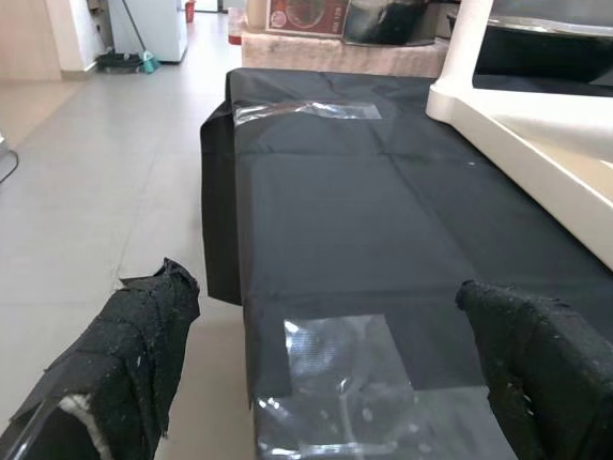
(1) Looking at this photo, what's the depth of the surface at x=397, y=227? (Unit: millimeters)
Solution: It's roughly 337 millimeters from the lens.
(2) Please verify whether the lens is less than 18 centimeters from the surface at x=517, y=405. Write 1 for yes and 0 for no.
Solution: 1
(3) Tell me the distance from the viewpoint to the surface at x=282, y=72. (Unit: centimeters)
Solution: 73.7 centimeters or so.
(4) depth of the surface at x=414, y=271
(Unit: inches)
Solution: Roughly 11.5 inches.
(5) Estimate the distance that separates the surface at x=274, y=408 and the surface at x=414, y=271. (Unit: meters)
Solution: They're about 0.141 meters apart.
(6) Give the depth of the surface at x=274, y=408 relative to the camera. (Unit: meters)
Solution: The camera is 0.194 meters from the surface at x=274, y=408.
